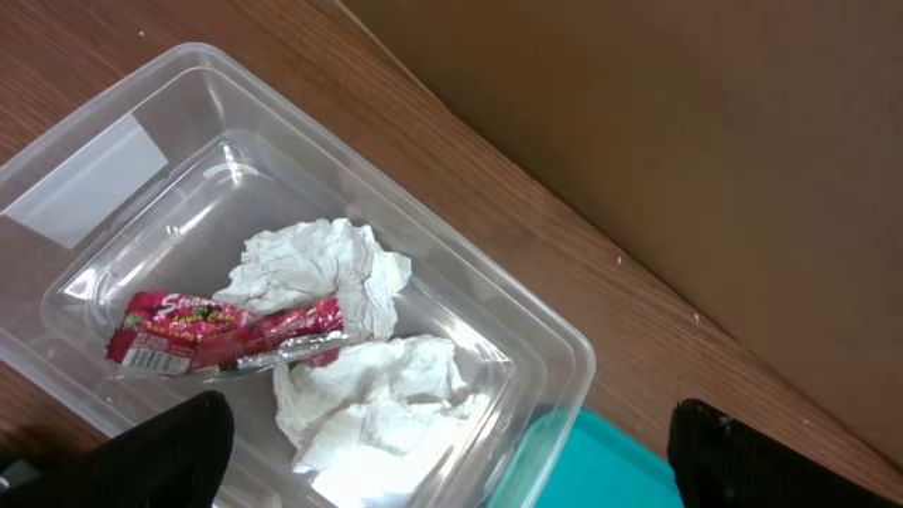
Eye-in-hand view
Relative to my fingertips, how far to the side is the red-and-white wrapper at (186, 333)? For the red-and-white wrapper at (186, 333): 169 mm to the left.
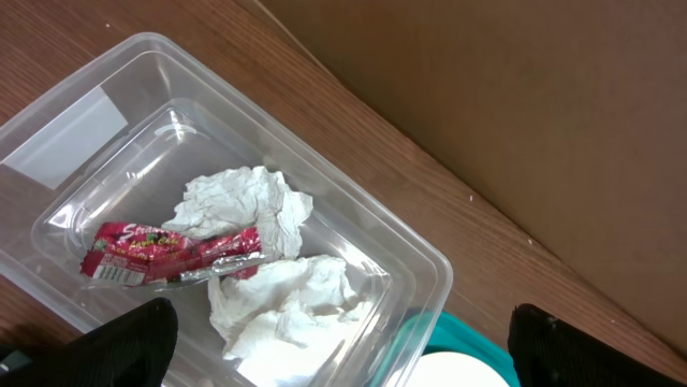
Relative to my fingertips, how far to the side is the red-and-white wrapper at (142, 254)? For the red-and-white wrapper at (142, 254): 169 mm to the left.
